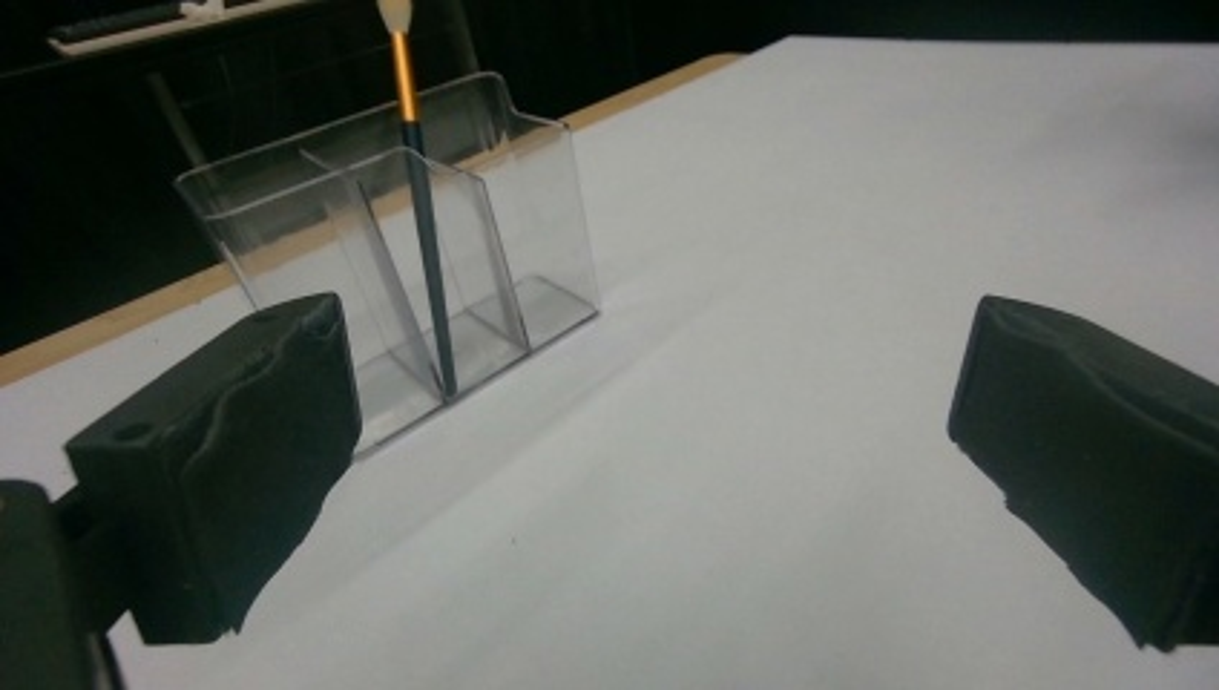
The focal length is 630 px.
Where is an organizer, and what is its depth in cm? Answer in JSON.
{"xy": [303, 205], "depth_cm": 18.6}
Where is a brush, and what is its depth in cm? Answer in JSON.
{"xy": [424, 214], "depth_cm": 21.1}
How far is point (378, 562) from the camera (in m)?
0.194
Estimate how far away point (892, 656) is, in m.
0.148
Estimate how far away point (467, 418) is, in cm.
24.3
